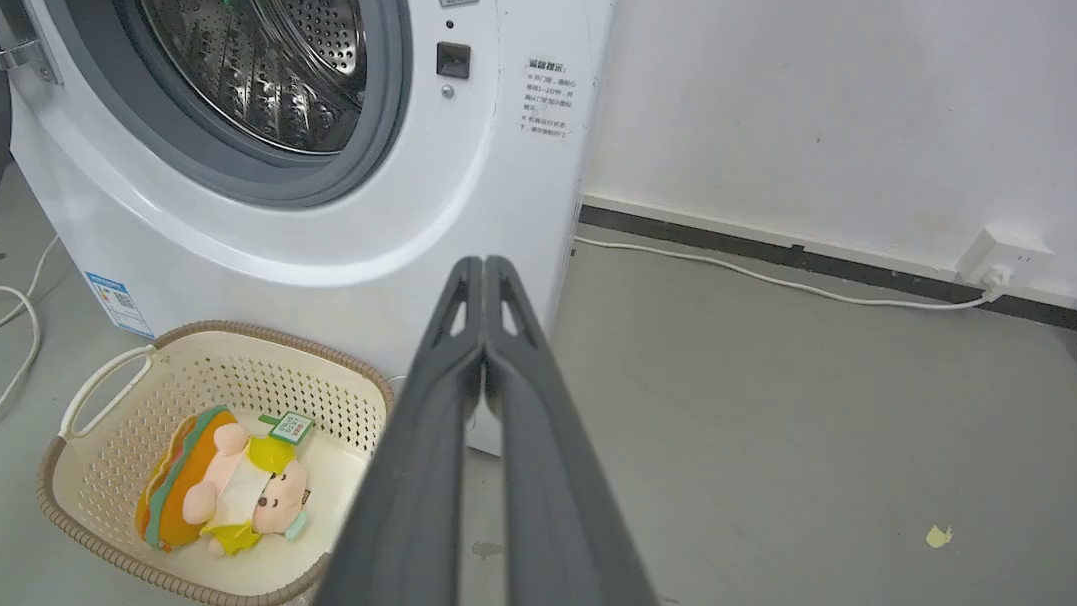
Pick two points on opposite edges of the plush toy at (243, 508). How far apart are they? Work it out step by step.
Real span ≈ 15.8 cm
Edges: (160, 462), (295, 536)
Span in the image = √((295 − 160)² + (536 − 462)²) = 154 px
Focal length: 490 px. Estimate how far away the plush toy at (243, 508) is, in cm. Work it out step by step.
Distance from the camera = focal length × real span / span in the image = 490 × 15.8 / 154 = 50.3 cm
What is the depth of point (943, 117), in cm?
67.7
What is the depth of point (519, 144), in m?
0.322
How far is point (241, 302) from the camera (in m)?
0.544
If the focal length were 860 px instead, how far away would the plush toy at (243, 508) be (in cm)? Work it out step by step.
Distance from the camera = focal length × real span / span in the image = 860 × 15.8 / 154 = 88.2 cm
